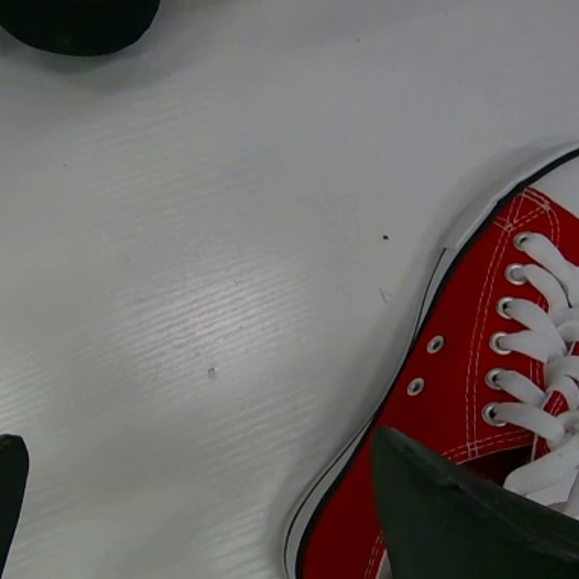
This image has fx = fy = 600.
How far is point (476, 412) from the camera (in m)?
0.224
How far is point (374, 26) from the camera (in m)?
0.296
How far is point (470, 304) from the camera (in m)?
0.246
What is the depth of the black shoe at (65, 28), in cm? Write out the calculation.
Physical size ≈ 5.6 cm
Opposite edges: (5, 28), (148, 28)
Size in the image = 148 − 5 = 143 px
Distance from the camera = focal length × physical size / size in the image = 600 × 5.6 / 143 = 23.5 cm
